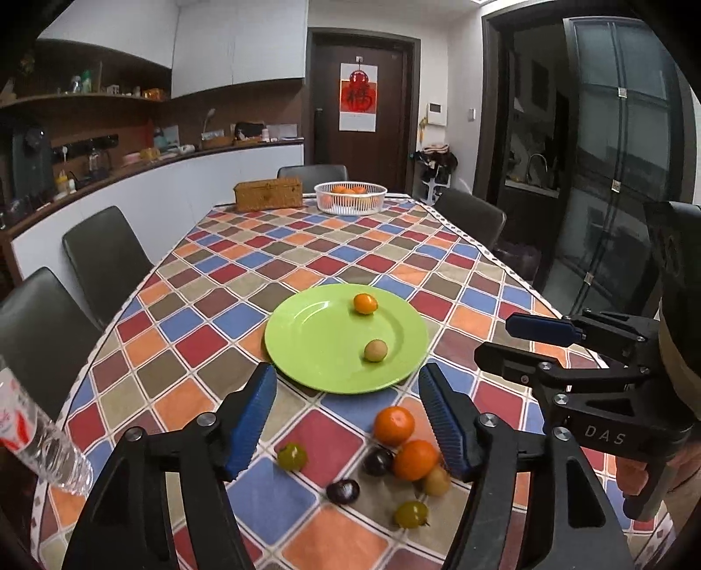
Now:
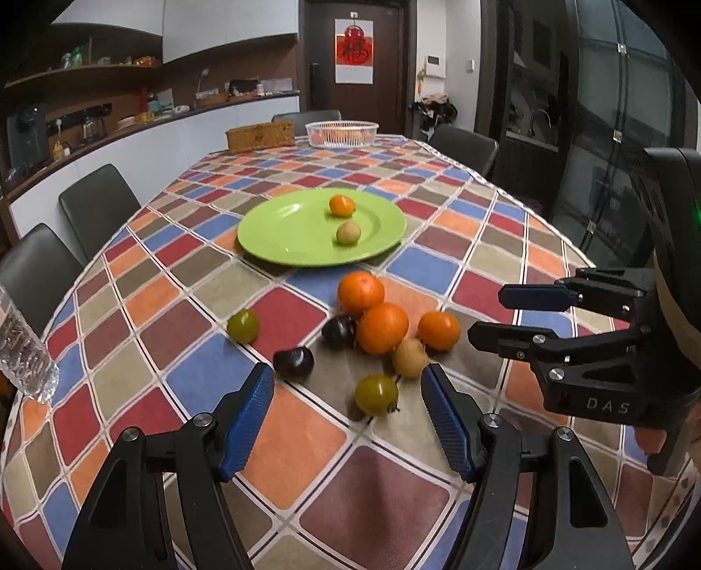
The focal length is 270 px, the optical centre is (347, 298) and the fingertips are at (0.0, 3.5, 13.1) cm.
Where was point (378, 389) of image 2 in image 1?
[413, 510]
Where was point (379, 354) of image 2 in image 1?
[411, 480]
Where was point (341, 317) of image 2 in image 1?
[379, 450]
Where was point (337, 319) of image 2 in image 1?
[376, 453]
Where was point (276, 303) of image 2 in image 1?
[316, 427]
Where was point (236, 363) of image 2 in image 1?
[288, 488]
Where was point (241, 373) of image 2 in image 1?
[295, 497]
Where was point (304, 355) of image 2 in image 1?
[352, 487]
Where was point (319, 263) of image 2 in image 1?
[352, 391]
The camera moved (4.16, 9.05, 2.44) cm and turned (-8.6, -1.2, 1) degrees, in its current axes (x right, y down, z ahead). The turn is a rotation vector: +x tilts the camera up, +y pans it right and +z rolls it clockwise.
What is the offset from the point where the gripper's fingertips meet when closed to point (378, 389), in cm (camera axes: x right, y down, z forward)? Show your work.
In image 1: (413, 510)
Lens distortion: too large to triangulate
Estimated depth ≈ 15.9 cm
Right of the camera ≈ 1.9 cm
Down from the camera ≈ 5.6 cm
From the fingertips = (right, down, depth) − fingertips = (1.9, 5.6, 15.9) − (0.0, 3.5, 13.1) = (1.9, 2.1, 2.8) cm
Would closing now pinch that exact spot? no
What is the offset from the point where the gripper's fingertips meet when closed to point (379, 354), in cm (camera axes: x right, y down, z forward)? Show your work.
In image 1: (411, 480)
Lens distortion: too large to triangulate
Estimated depth ≈ 19.2 cm
Right of the camera = (x − centre x) × depth / focal length = (379 − 347) × 19.2 / 270 = 2.3 cm
Down from the camera = (y − centre y) × depth / focal length = (354 − 298) × 19.2 / 270 = 4.0 cm
From the fingertips = (right, down, depth) − fingertips = (2.3, 4.0, 19.2) − (0.0, 3.5, 13.1) = (2.3, 0.5, 6.1) cm
Would closing now pinch that exact spot? no
